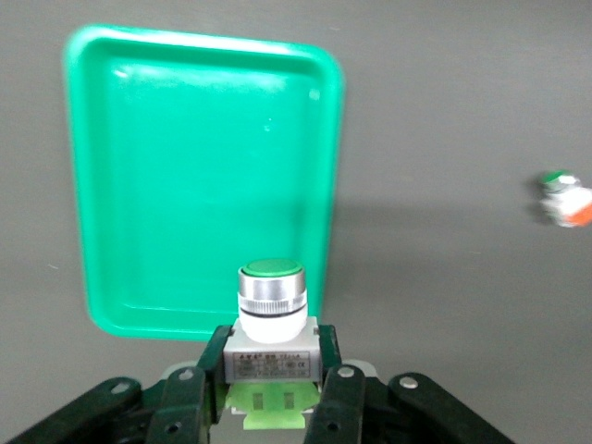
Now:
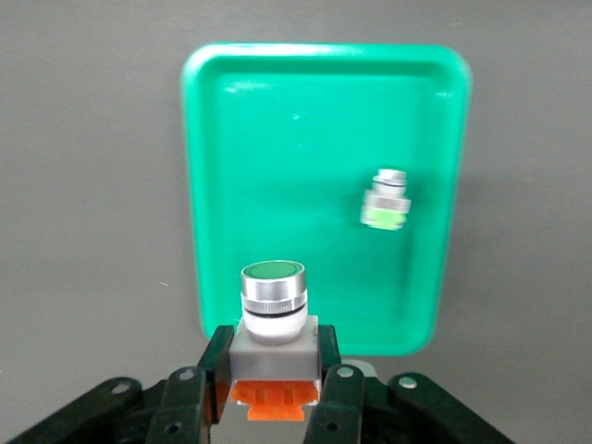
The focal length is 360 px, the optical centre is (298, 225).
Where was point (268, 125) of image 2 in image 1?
[159, 111]
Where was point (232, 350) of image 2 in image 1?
on the gripper
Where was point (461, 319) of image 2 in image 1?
[350, 311]
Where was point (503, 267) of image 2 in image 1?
[388, 261]
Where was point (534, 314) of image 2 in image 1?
[418, 307]
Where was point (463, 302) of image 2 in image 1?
[352, 294]
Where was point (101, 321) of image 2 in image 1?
out of view
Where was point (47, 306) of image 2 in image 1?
out of view
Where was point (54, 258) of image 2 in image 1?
out of view
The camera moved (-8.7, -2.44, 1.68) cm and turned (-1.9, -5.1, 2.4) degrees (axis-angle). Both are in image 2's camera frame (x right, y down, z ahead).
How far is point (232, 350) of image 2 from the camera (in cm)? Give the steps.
Same point in image 1: it moves with the camera, so can't triangulate
Depth ≈ 14.9 cm
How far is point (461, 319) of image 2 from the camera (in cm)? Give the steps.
Same point in image 1: (350, 311)
Lens distortion: small
Corrected for the turn = (350, 311) rotated by (1.9, 5.1, -2.4) degrees = (386, 297)
Disparity in x = 386 − 461 = -75 px
Pixels from centre = 386 − 298 = 88 px
Depth = (focal length × move right − pixels from centre × move ahead) ÷ disparity = (360 × (-8.7) − 88 × 1.68) ÷ (-75) = (-3132 − 147.84) ÷ (-75) = -3279.84 ÷ (-75) = 43.7 cm
